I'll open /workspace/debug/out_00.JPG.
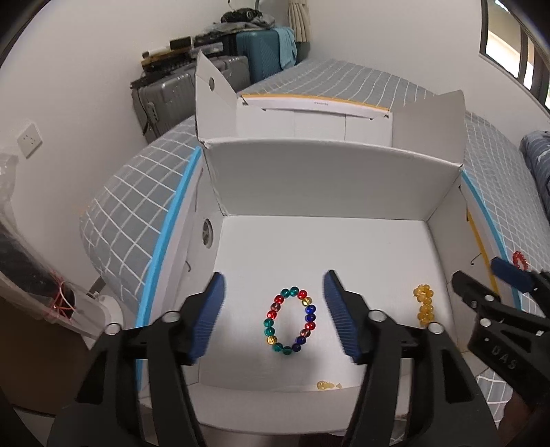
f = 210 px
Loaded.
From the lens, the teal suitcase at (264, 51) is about 715 mm away.
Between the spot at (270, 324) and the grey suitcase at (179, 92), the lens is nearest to the spot at (270, 324).
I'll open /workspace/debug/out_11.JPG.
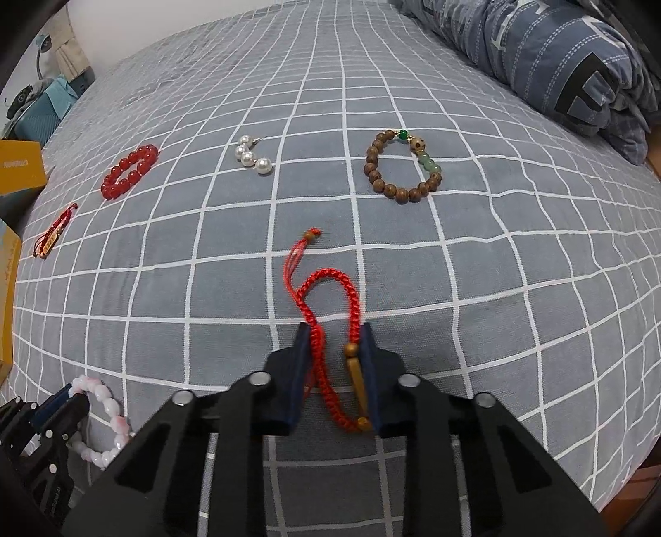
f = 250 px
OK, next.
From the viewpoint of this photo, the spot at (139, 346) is 113 mm away.
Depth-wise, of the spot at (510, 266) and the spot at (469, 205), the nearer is the spot at (510, 266).
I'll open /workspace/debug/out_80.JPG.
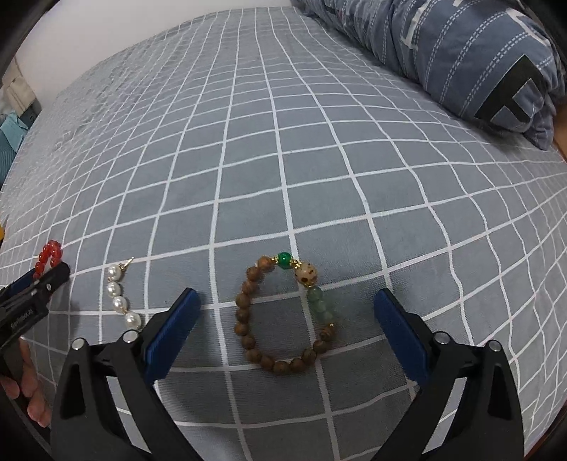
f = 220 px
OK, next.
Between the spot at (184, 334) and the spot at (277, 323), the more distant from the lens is the spot at (277, 323).
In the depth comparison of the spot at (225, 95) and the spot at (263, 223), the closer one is the spot at (263, 223).
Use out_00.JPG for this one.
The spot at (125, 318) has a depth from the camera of 699 mm.
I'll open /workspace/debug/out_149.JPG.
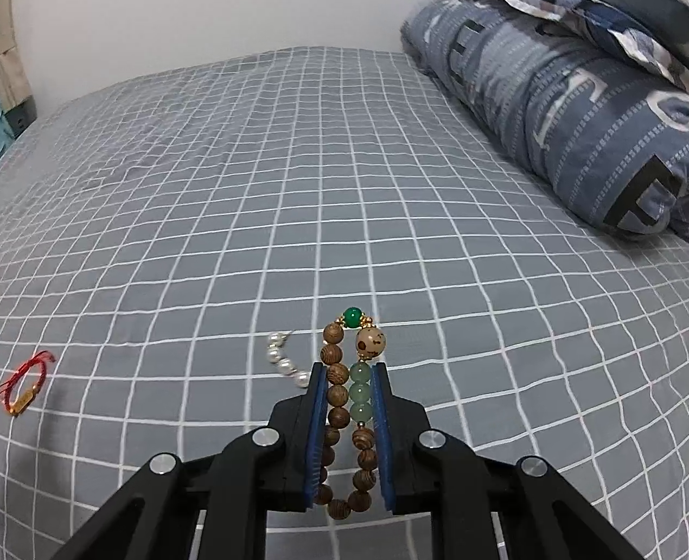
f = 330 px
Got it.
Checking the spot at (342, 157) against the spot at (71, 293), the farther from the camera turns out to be the spot at (342, 157).
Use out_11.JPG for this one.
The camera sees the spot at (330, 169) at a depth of 165 mm.
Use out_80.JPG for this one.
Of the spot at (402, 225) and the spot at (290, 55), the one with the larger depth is the spot at (290, 55).
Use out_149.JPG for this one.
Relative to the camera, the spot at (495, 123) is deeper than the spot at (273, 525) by 360 mm.
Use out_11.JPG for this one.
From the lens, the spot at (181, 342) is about 116 mm away.
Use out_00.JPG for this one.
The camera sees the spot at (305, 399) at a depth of 152 mm.
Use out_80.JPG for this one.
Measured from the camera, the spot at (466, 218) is 125 mm away.
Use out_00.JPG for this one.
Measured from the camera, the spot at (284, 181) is 244 mm away.
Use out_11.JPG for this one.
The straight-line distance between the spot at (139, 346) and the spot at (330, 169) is 170 mm.
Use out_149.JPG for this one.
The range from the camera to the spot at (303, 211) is 388 mm.
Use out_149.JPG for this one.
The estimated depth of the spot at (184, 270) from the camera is 315 mm.
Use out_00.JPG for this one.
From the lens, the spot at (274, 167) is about 228 mm away.
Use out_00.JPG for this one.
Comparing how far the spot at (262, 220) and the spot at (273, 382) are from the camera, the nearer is the spot at (273, 382).
